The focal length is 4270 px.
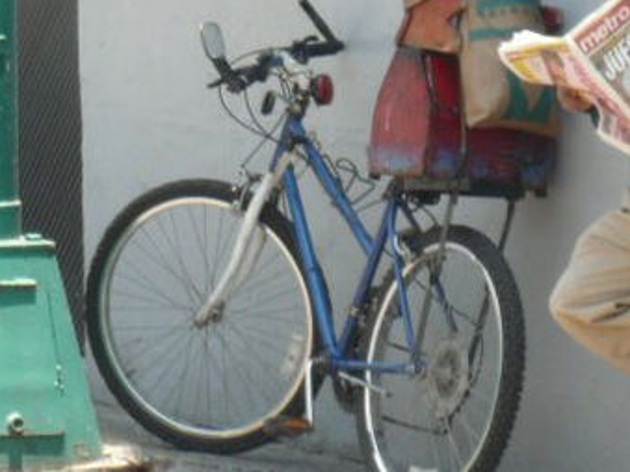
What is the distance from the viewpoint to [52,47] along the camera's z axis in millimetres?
16883

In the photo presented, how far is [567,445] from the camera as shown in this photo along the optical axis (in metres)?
12.8

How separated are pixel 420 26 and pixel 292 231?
1612mm

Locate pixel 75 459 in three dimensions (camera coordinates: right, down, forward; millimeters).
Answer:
(-732, 684, 13096)

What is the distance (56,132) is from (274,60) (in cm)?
331

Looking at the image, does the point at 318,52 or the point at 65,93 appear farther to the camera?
the point at 65,93

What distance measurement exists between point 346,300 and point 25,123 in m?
3.29

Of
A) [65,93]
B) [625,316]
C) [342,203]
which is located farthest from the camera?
[65,93]

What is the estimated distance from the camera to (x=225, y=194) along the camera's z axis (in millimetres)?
14112

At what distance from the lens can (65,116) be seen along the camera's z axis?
16848mm

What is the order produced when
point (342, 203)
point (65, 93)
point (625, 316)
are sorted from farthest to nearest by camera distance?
point (65, 93) > point (342, 203) > point (625, 316)

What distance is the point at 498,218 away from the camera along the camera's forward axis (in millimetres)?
13179

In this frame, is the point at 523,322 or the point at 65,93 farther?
the point at 65,93

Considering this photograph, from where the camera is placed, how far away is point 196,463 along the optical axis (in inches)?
550

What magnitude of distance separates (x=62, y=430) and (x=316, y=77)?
1.48 meters

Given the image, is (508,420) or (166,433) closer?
(508,420)

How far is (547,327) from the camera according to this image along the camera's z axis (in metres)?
12.9

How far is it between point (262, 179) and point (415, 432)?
3.70 ft

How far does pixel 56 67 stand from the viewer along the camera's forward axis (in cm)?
1687

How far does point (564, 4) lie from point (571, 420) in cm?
124

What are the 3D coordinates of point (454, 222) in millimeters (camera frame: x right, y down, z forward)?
(442, -44, 13542)

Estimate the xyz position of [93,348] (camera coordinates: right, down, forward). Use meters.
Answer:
(-0.76, 0.38, 14.66)

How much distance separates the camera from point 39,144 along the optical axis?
17.1 m
